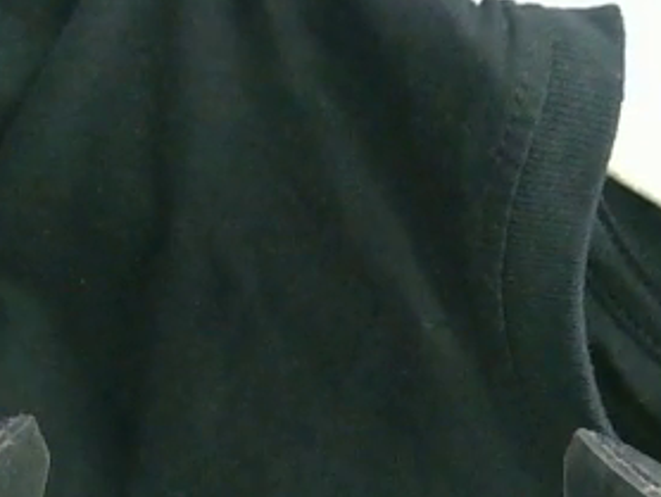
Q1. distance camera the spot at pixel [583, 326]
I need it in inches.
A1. 7.1 inches.

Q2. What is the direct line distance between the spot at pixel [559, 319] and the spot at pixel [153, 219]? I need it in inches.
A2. 3.3 inches.

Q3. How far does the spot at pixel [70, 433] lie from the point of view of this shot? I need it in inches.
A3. 8.2 inches.

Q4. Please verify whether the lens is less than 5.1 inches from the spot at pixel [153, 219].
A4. No.

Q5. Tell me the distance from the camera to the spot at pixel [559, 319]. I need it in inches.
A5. 7.0 inches.

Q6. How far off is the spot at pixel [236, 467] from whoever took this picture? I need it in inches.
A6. 8.0 inches.

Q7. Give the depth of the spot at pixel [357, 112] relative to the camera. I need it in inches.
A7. 7.1 inches.

